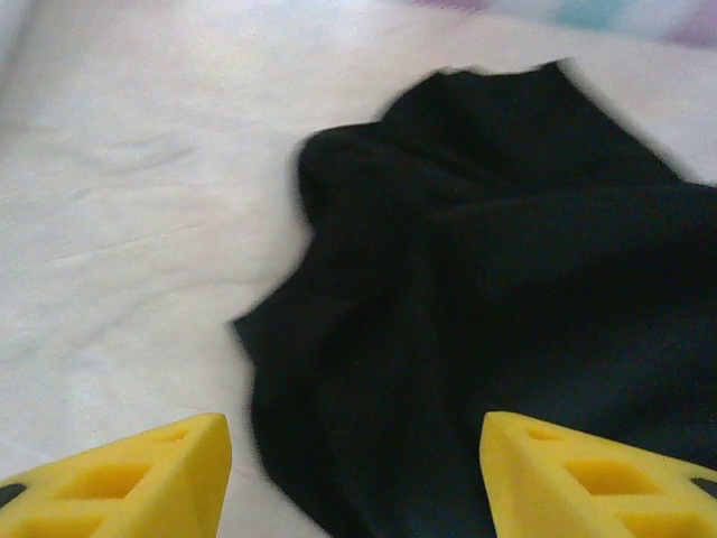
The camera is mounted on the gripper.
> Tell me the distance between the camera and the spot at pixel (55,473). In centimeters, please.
around 6.7 cm
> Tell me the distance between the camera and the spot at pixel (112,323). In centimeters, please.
around 26.9 cm
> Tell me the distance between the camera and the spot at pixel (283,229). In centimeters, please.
around 32.4 cm
